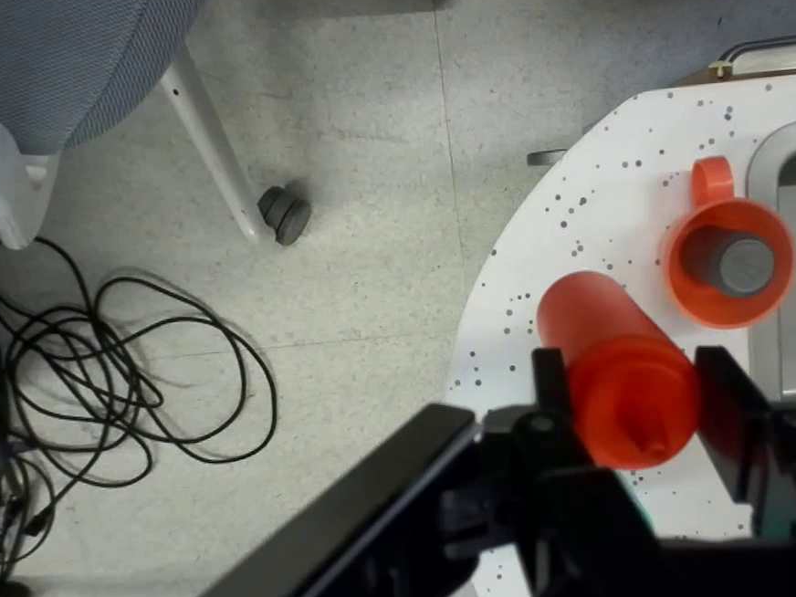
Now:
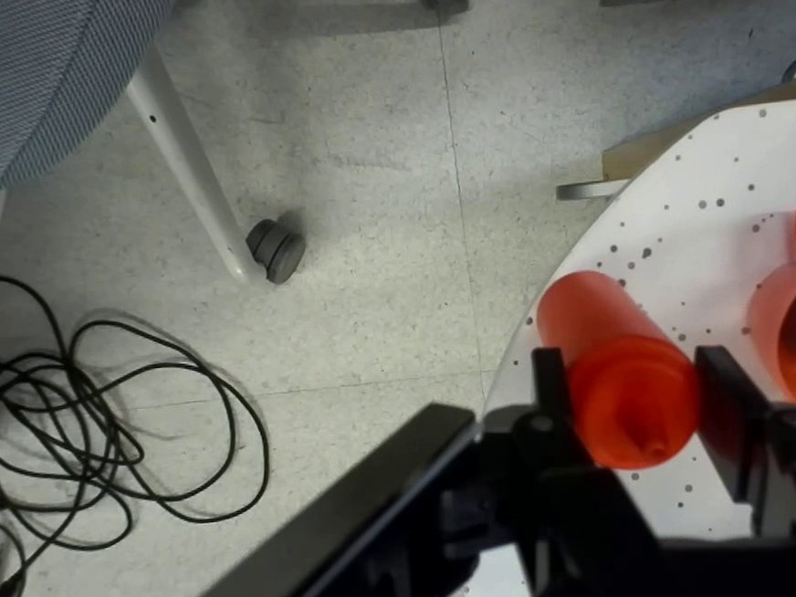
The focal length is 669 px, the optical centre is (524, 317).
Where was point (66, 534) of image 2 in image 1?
[91, 473]
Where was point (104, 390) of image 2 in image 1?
[126, 341]
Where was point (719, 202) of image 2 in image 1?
[638, 163]
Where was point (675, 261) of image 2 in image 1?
[604, 208]
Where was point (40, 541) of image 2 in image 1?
[68, 479]
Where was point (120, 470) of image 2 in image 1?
[141, 414]
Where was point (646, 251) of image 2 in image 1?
[582, 200]
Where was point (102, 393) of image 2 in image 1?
[124, 344]
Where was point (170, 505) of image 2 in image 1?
[186, 447]
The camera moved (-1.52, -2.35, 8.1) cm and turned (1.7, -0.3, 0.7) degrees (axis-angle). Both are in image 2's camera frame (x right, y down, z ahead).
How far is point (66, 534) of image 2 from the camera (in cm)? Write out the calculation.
Same point in image 1: (91, 473)
Lens distortion: small
With the camera's turn undone = (91, 473) rotated by (-1.7, 0.3, -0.7) degrees = (95, 499)
Disparity in y = 499 - 534 = -35 px
Pixels from centre = 499 - 317 = 182 px
Depth = (focal length * move down - pixels from centre * move ahead) / disparity = (669 * (-2.35) - 182 * 8.1) / (-35) = (-1572.15 - 1474.2) / (-35) = -3046.35 / (-35) = 87.0 cm
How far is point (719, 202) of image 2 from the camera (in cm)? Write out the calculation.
Same point in image 1: (638, 163)
Lens distortion: small
With the camera's turn undone = (638, 163) rotated by (-1.7, 0.3, -0.7) degrees = (639, 182)
Disparity in x = 639 - 719 = -80 px
Pixels from centre = 639 - 524 = 115 px
Depth = (focal length * move right - pixels from centre * move ahead) / disparity = (669 * (-1.52) - 115 * 8.1) / (-80) = (-1016.88 - 931.5) / (-80) = -1948.38 / (-80) = 24.4 cm
